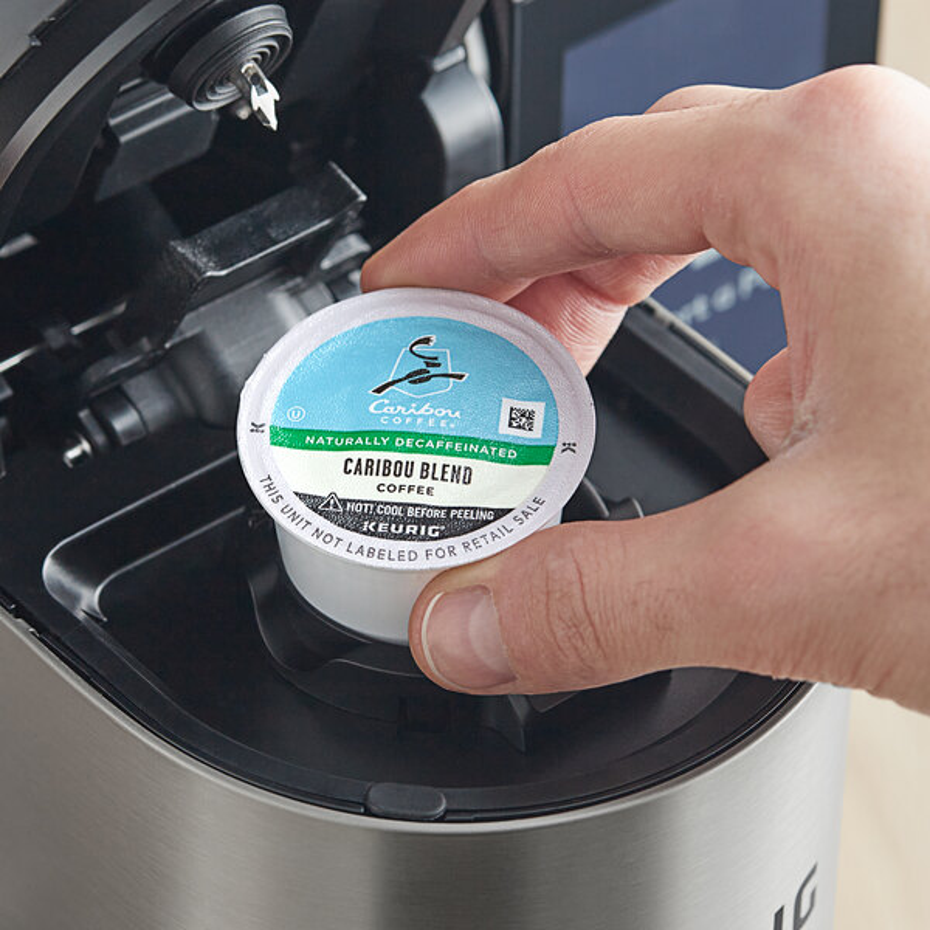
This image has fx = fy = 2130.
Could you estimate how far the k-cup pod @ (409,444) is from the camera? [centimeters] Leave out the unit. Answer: 30.2
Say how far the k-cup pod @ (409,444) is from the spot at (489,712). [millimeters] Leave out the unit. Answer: 41
